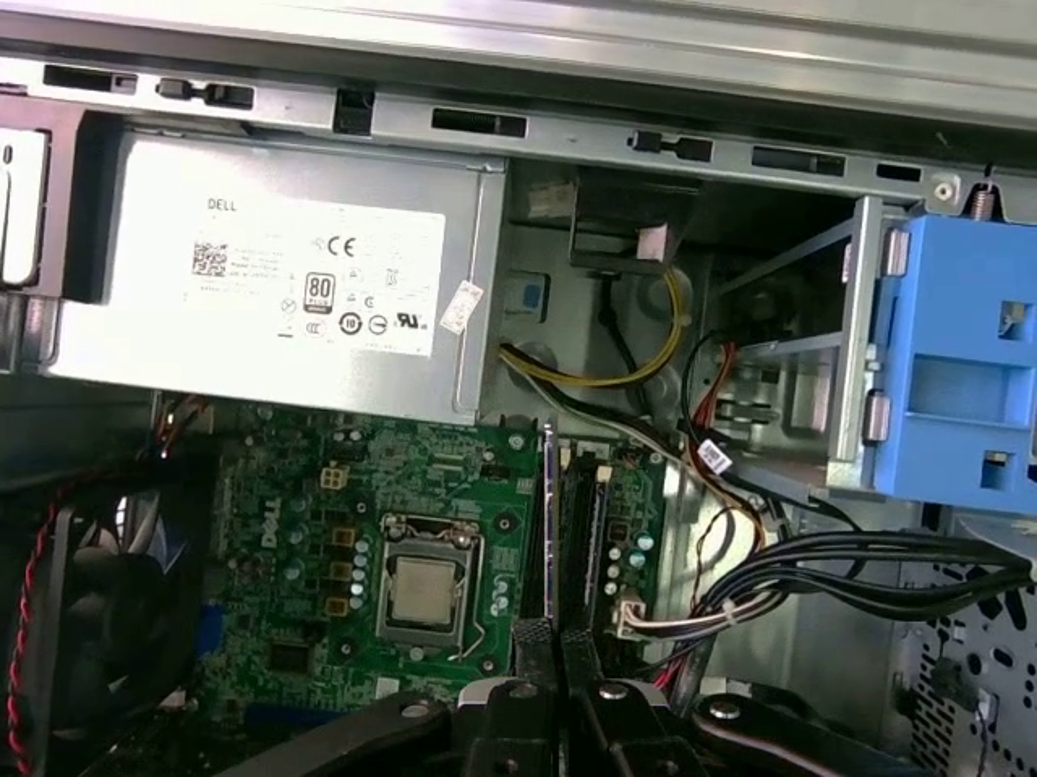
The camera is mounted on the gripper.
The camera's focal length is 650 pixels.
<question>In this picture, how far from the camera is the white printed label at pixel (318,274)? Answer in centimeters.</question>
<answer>19.2 cm.</answer>
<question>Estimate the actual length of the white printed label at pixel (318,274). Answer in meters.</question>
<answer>0.074 m.</answer>
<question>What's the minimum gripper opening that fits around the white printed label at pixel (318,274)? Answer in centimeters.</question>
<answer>4.2 cm.</answer>
